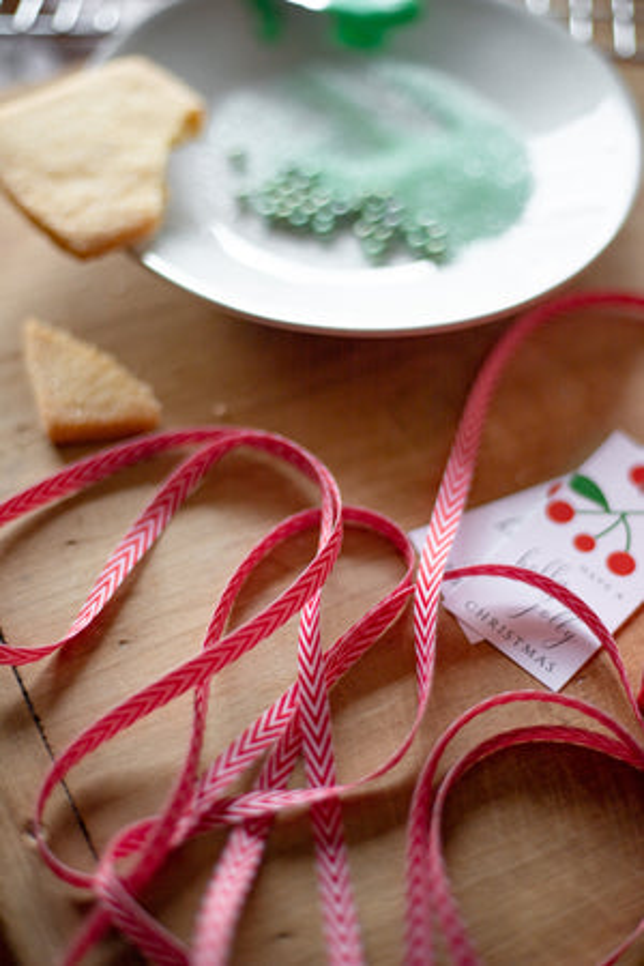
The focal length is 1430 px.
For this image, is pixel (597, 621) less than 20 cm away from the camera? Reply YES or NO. NO
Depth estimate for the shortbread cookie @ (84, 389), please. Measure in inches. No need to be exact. 15 in
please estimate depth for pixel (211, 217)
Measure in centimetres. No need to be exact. 40 cm
